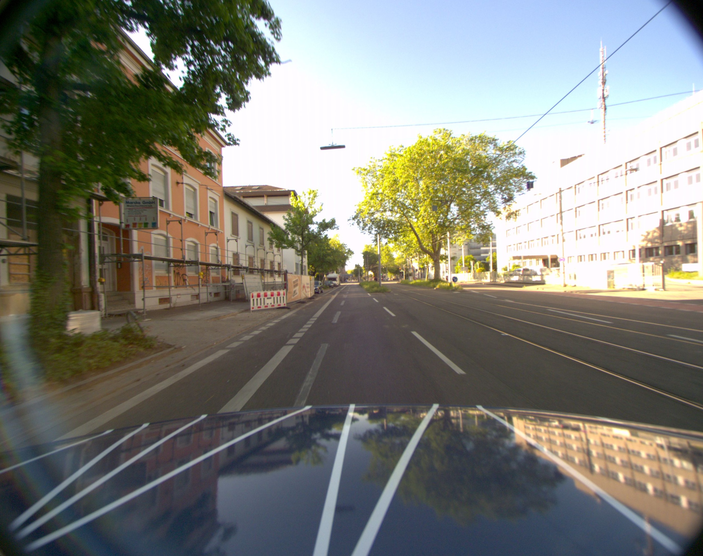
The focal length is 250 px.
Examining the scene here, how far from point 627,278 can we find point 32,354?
30.0 metres

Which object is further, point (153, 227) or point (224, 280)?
point (224, 280)

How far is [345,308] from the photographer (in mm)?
13859

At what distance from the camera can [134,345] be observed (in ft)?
17.9

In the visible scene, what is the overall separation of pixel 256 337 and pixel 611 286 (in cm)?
2698

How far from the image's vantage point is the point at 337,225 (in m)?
23.3

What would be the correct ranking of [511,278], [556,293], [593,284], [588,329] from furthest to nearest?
[511,278], [593,284], [556,293], [588,329]

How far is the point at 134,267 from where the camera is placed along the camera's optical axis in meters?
10.7

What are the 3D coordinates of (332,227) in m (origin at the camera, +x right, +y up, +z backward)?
(-1.86, 4.86, -22.65)

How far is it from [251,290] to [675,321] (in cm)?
1978

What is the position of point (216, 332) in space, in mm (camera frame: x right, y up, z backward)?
(-4481, -1696, -8076)

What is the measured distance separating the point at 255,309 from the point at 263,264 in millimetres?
14163

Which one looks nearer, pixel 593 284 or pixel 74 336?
pixel 74 336

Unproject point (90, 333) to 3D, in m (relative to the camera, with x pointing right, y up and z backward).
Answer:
(-5.90, -1.18, -5.54)

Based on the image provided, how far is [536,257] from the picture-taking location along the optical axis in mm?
55639

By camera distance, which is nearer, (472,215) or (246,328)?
(246,328)

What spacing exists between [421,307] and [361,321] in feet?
15.9

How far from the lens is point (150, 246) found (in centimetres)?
1152

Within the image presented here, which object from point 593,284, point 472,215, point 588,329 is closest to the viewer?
point 588,329

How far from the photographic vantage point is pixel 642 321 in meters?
7.87

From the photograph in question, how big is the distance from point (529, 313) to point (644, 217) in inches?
1951

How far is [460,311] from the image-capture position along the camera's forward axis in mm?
11119

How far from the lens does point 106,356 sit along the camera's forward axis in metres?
4.76
